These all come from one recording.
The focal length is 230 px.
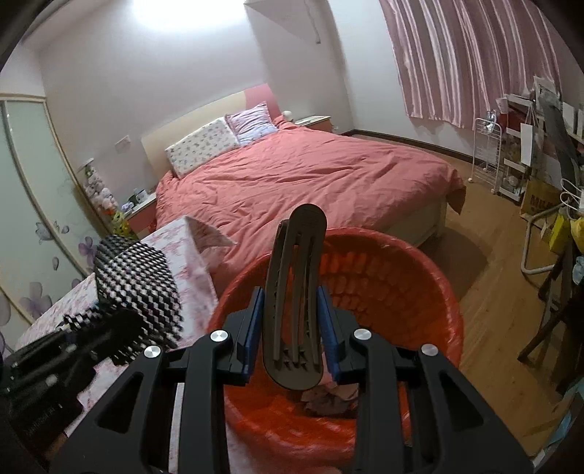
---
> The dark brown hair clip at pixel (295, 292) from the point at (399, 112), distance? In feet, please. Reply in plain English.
Close to 8.9 feet.
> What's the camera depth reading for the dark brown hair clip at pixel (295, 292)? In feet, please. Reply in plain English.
The camera is 0.4 feet from the dark brown hair clip at pixel (295, 292).
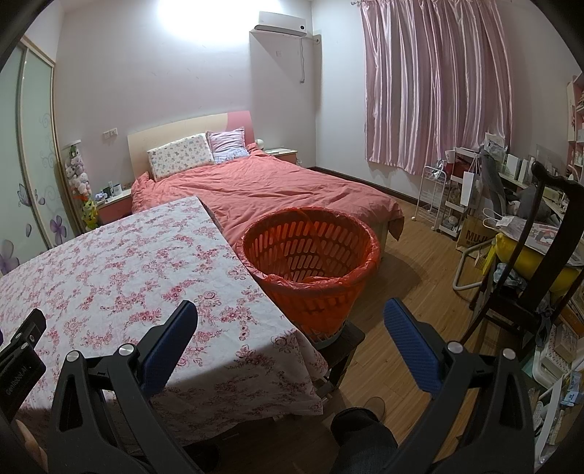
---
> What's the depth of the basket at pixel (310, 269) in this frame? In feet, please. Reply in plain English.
It's 1.9 feet away.
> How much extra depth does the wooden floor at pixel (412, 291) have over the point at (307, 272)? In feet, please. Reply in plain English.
Looks like 2.0 feet.
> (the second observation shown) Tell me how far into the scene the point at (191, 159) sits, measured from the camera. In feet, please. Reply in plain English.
Approximately 6.6 feet.
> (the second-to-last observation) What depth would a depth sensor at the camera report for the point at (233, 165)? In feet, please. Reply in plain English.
5.3 feet from the camera.
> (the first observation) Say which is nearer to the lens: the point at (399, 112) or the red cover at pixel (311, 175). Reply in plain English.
That's the red cover at pixel (311, 175).
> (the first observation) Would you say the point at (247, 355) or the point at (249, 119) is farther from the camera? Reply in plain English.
The point at (249, 119), I'd say.
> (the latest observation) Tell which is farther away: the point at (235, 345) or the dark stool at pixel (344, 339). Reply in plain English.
Looks like the dark stool at pixel (344, 339).
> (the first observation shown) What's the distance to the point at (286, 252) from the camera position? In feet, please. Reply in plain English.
Somewhere near 0.4 feet.
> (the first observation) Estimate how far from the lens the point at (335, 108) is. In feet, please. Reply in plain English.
Close to 8.4 feet.
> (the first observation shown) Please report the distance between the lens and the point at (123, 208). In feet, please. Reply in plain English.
Roughly 5.6 feet from the viewpoint.
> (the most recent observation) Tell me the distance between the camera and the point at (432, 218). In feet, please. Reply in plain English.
I'd estimate 6.4 feet.
